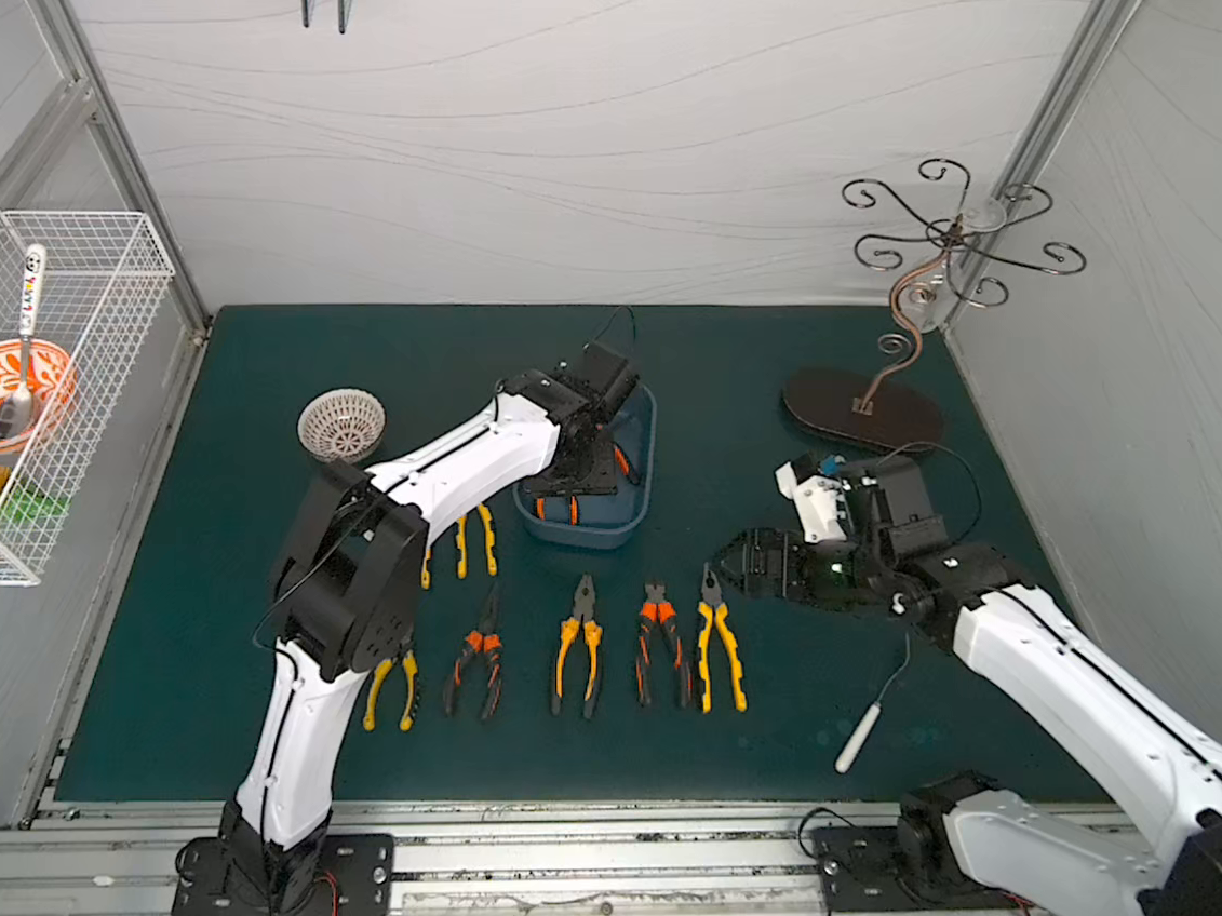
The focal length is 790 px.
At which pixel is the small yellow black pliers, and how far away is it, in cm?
(712, 610), 91.4 cm
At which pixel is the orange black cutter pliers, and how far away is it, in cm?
(657, 611), 91.4 cm
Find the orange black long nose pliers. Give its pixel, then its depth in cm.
(477, 643), 88.8 cm
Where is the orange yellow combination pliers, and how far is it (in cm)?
(583, 618), 90.8 cm
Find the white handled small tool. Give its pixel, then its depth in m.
(873, 712), 0.841 m
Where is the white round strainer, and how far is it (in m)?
(343, 426), 1.082 m
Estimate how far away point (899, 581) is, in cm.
61.0
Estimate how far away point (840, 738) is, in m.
0.836
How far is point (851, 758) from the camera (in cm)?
81.1
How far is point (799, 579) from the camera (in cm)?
73.8
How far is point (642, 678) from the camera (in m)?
0.857
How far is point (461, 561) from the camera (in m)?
0.956
